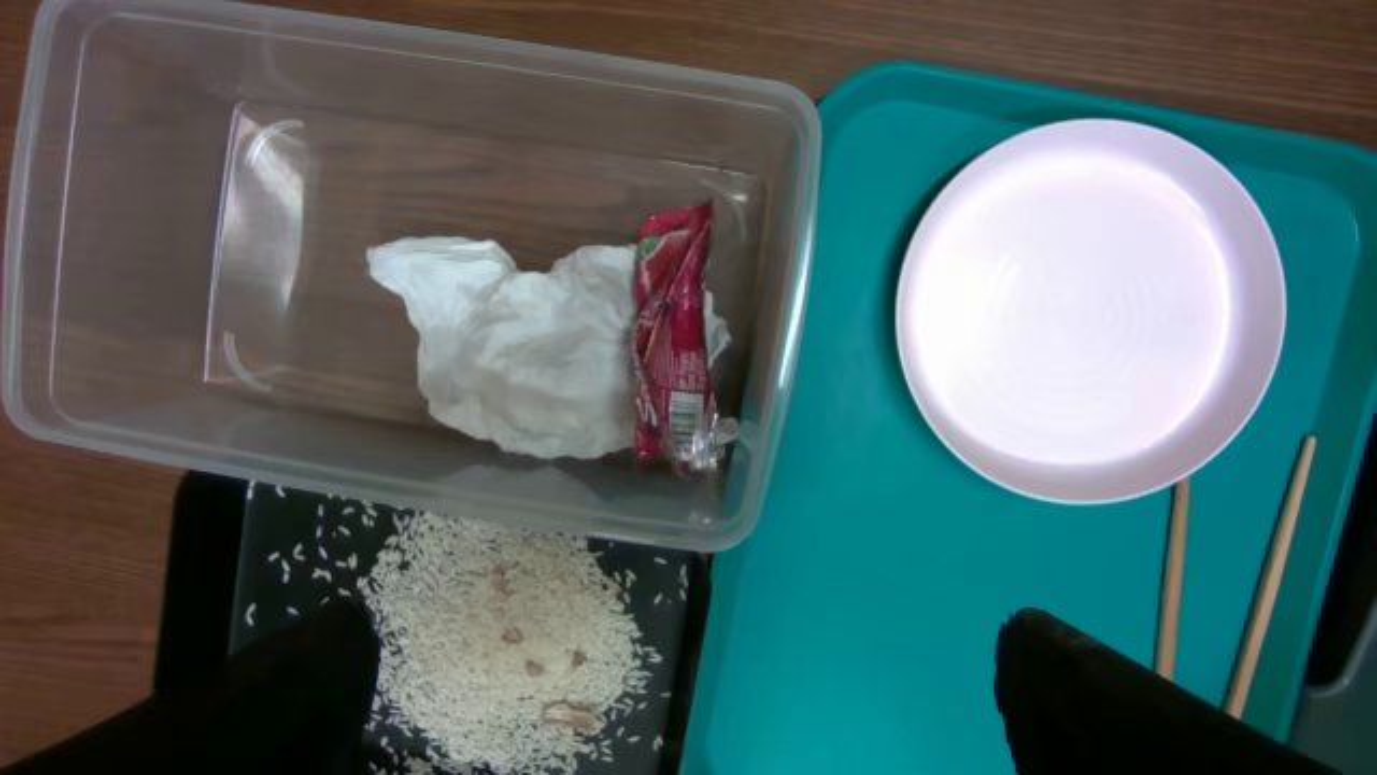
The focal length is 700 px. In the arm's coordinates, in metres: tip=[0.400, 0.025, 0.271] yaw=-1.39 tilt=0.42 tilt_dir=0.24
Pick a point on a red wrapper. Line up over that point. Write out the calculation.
Red wrapper: at (676, 407)
Spot straight below the gripper: (701, 438)
Gap right in the picture ~ -0.012 m
Gap up in the picture ~ 0.014 m
Picture right, in the arm's axes = (cos(yaw), sin(yaw)) = (cos(-1.39), sin(-1.39)) = (0.180, -0.984)
Picture up, in the arm's axes = (-sin(yaw), cos(yaw)) = (0.984, 0.180)
Move = gap right * picture right + gap up * picture up = -0.012 * (0.180, -0.984) + 0.014 * (0.984, 0.180) = (0.012, 0.014) m
Goal = tip + move = (0.400, 0.025) + (0.012, 0.014) = (0.412, 0.039) m
Distance to move = sqrt(0.012**2 + 0.014**2) = 0.018 m
Lined up before the move (within 0.02 m)? 0.018 < 0.02, so yes
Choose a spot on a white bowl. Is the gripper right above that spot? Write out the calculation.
White bowl: at (1091, 315)
Spot straight below the gripper: (701, 438)
Gap right in the picture ~ 0.199 m
Gap up in the picture ~ 0.062 m
Picture right, in the arm's axes = (cos(yaw), sin(yaw)) = (cos(-1.39), sin(-1.39)) = (0.180, -0.984)
Picture up, in the arm's axes = (-sin(yaw), cos(yaw)) = (0.984, 0.180)
Move = gap right * picture right + gap up * picture up = 0.199 * (0.180, -0.984) + 0.062 * (0.984, 0.180) = (0.097, -0.185) m
Goal = tip + move = (0.400, 0.025) + (0.097, -0.185) = (0.497, -0.160) m
Distance to move = sqrt(0.097**2 + (-0.185)**2) = 0.209 m
Lined up (within 0.02 m)? 0.209 >= 0.02, so no
